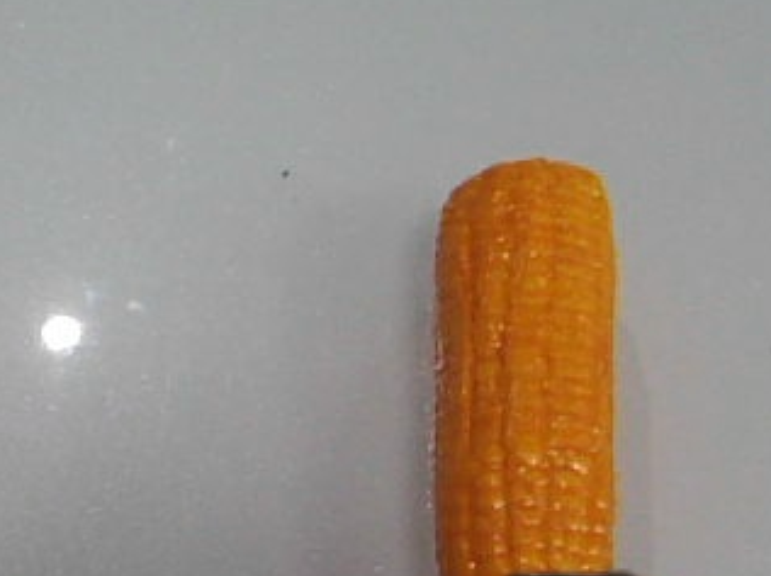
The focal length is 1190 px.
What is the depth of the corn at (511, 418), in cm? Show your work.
Physical size: about 3.9 cm
Edge pixels: (436, 418), (611, 418)
Apparent size = 611 - 436 = 175 px
Depth = focal length * physical size / apparent size = 1190 * 3.9 / 175 = 26.5 cm
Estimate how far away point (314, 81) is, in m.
0.378
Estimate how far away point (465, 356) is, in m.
0.285
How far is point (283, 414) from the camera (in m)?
0.321
